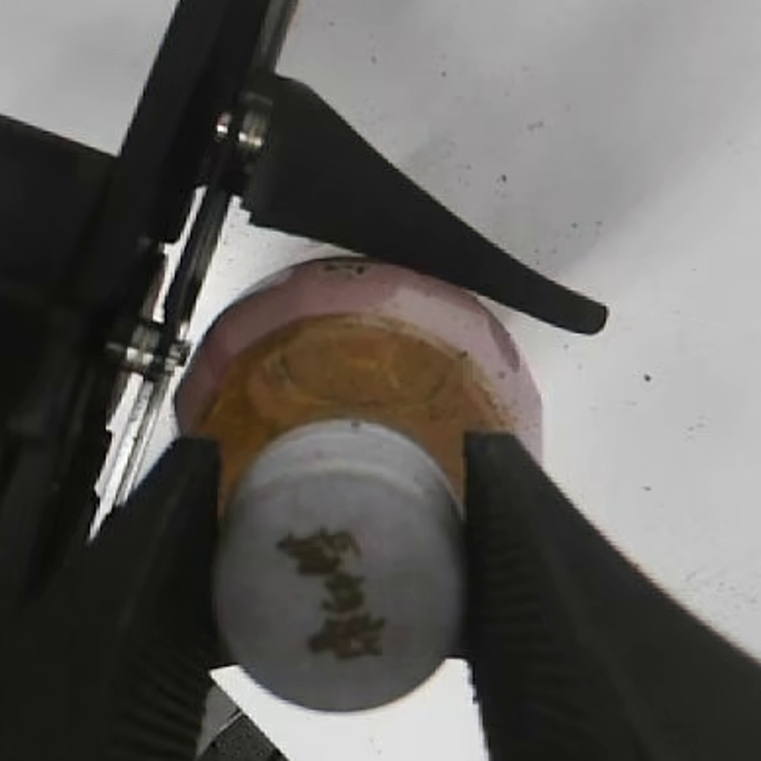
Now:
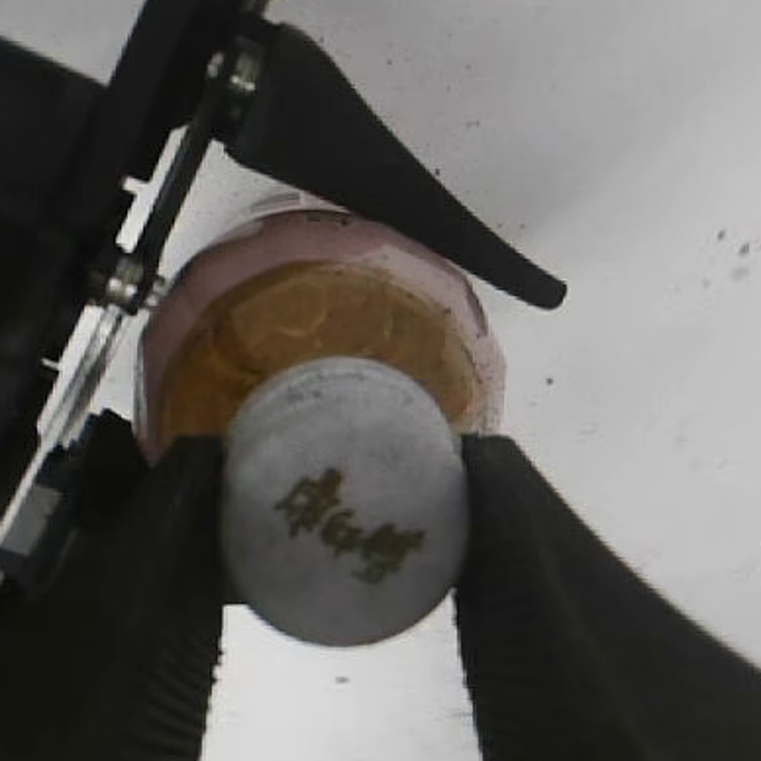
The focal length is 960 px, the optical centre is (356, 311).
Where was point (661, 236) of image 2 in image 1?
[751, 220]
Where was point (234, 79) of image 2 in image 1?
[242, 137]
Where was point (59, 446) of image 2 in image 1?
[117, 503]
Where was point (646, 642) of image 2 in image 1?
on the gripper
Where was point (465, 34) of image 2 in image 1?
[519, 35]
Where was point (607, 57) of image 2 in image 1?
[672, 40]
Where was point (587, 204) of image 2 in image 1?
[666, 195]
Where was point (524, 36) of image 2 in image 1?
[581, 29]
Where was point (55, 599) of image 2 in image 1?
on the gripper
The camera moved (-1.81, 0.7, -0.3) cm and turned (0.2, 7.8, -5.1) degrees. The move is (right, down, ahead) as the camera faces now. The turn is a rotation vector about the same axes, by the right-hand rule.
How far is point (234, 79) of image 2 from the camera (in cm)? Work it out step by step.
In image 1: (242, 137)
Lens distortion: small
With the camera's turn undone = (242, 137) rotated by (-0.2, -7.8, 5.1) degrees = (123, 121)
Parallax in x = 123 - 234 = -111 px
Pixels from centre = 123 - 356 = -233 px
Depth = (focal length * move right - pixels from centre * move ahead) / parallax = (960 * (-1.81) - (-233) * (-0.3)) / (-111) = (-1737.6 - 69.9) / (-111) = -1807.5 / (-111) = 16.3 cm
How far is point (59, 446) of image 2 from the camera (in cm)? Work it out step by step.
In image 1: (117, 503)
Lens distortion: small
With the camera's turn undone = (117, 503) rotated by (-0.2, -7.8, 5.1) degrees = (-45, 486)
Parallax in x = -45 - 59 = -104 px
Pixels from centre = -45 - 356 = -401 px
Depth = (focal length * move right - pixels from centre * move ahead) / parallax = (960 * (-1.81) - (-401) * (-0.3)) / (-104) = (-1737.6 - 120.3) / (-104) = -1857.9 / (-104) = 17.9 cm
